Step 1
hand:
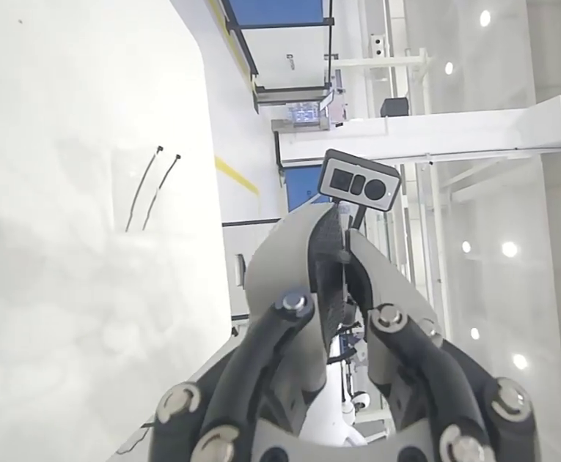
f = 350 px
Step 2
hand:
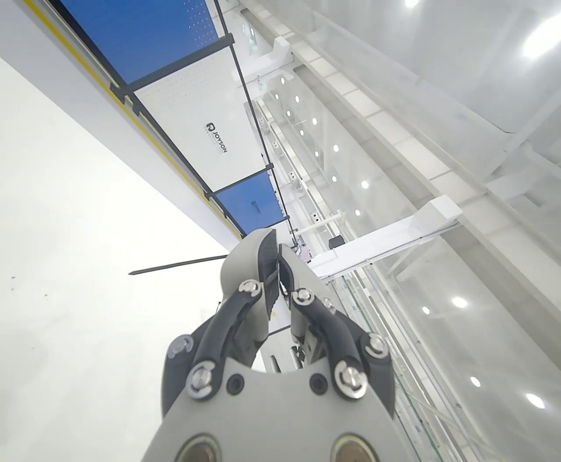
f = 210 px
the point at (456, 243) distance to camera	2.6m.
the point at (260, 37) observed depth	5.0m.
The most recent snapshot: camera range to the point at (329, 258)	3.0m.
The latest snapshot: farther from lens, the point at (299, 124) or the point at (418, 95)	The point at (299, 124).
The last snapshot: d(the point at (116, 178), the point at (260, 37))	7.0m.
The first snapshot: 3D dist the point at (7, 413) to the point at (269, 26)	3.2m.
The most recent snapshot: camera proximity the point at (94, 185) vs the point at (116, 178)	The point at (94, 185).
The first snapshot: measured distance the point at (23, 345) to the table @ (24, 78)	0.2m.
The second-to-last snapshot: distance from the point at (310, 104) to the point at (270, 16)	1.4m.
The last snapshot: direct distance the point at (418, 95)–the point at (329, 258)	2.5m.
